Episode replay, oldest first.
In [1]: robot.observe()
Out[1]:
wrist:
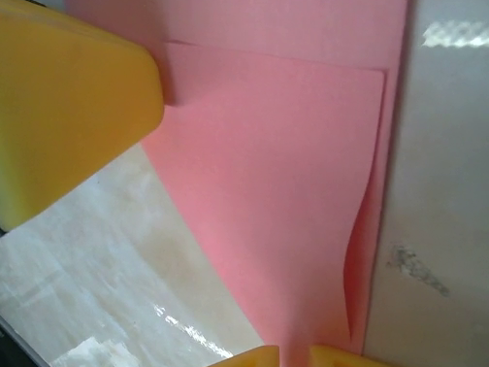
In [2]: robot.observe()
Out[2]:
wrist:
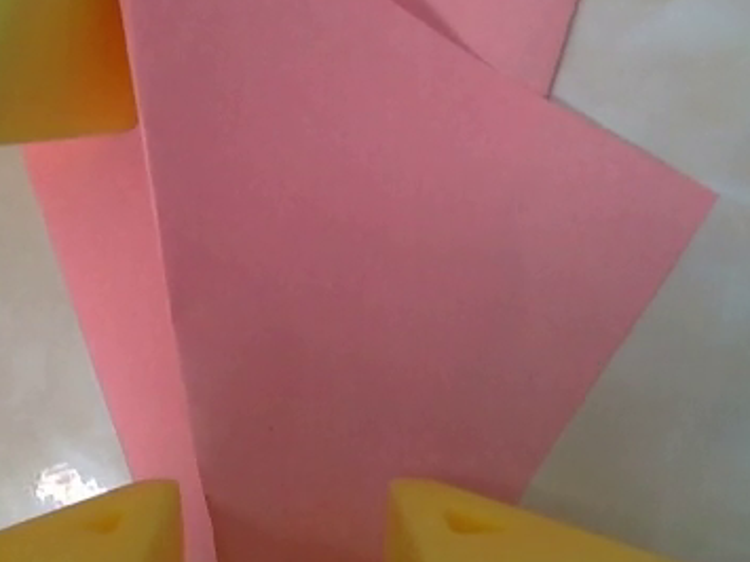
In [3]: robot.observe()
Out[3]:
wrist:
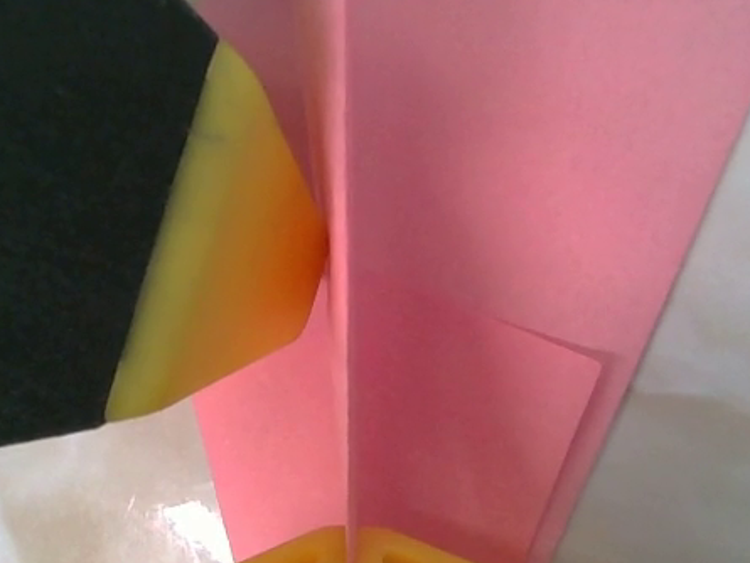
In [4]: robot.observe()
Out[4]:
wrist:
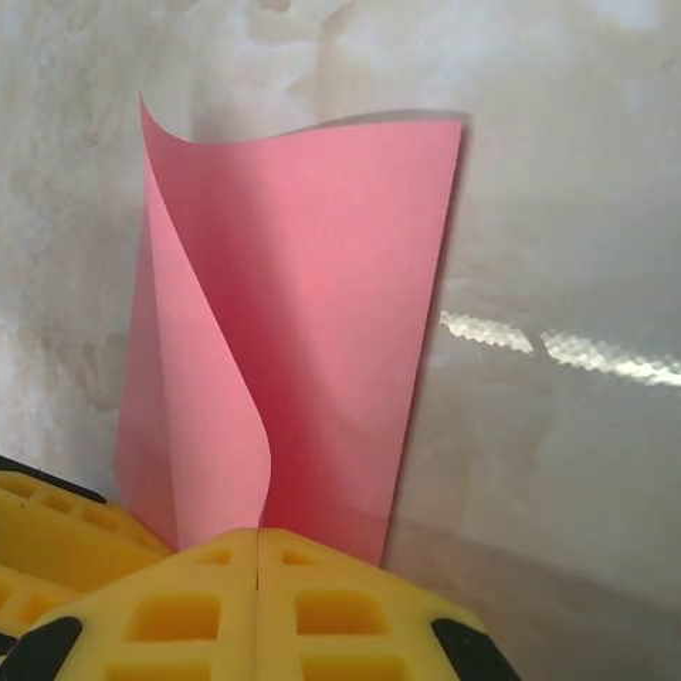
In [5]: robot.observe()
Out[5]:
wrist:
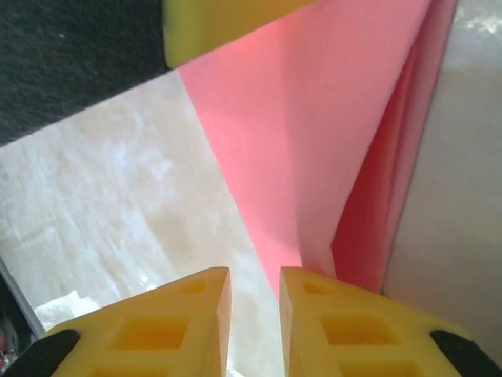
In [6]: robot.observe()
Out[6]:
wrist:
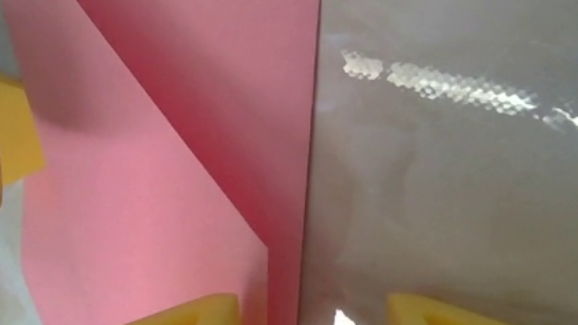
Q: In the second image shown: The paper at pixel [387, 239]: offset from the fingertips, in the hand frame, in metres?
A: 0.012 m to the right, then 0.025 m up, then 0.021 m forward.
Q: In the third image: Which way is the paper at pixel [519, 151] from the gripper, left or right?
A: Right.
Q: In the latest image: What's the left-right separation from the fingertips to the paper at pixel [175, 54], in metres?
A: 0.029 m to the left.
